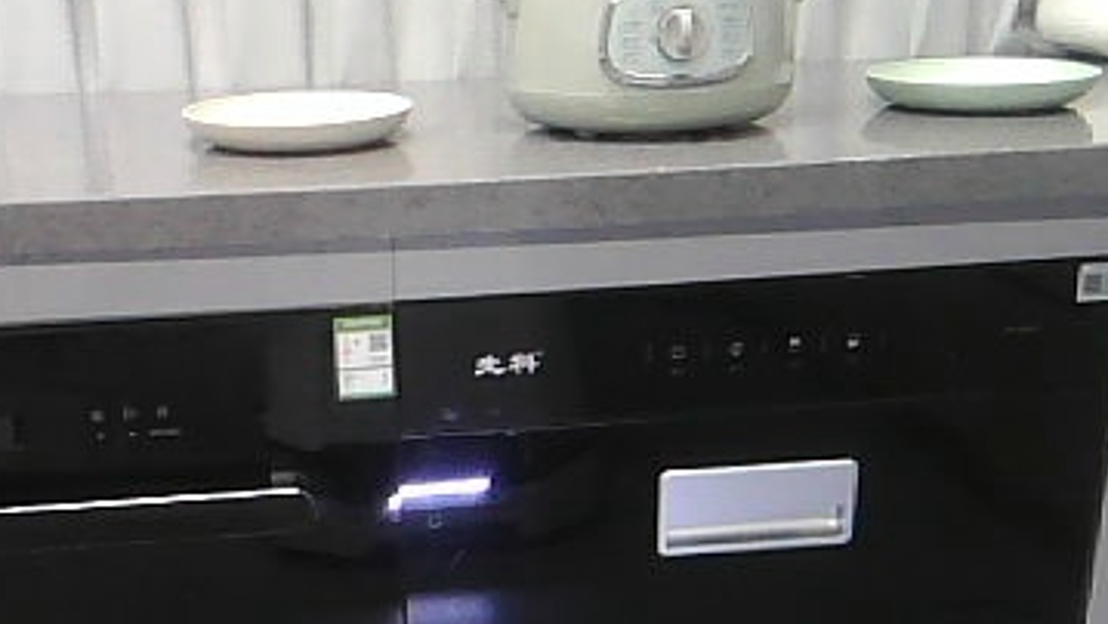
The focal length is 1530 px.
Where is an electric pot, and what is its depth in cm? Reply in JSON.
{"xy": [640, 47], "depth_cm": 119.9}
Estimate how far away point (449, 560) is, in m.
1.247
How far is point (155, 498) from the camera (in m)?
1.183
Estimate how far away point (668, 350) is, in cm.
120.0
